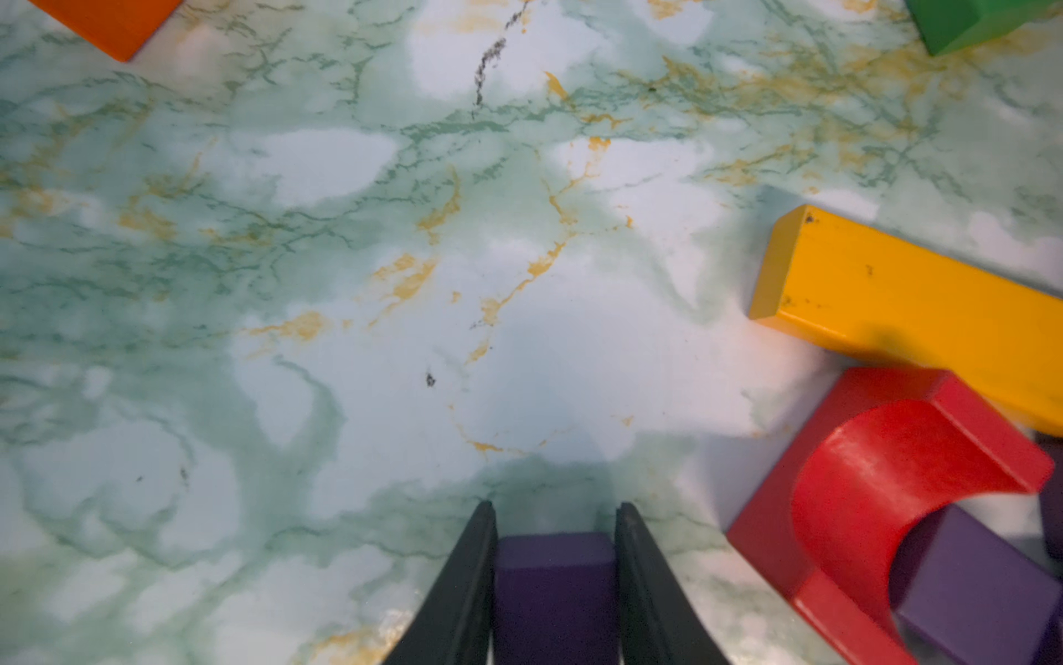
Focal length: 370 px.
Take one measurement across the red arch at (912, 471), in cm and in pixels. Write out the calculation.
Actual size ≈ 5.8 cm
Opposite edges: (804, 618), (973, 391)
Apparent size = √((973 − 804)² + (618 − 391)²) = 283 px
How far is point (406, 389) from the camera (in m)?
0.105
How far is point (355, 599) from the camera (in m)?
0.099
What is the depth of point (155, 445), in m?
0.102
